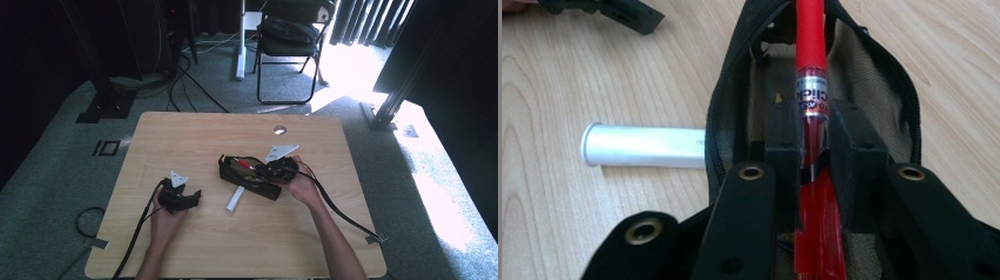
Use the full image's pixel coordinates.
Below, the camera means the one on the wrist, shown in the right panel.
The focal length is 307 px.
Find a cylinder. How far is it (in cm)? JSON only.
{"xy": [643, 147], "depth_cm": 17.7}
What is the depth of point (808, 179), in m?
0.106
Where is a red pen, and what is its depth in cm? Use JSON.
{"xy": [812, 64], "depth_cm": 14.1}
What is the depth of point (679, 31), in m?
0.254
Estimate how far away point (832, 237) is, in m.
0.094
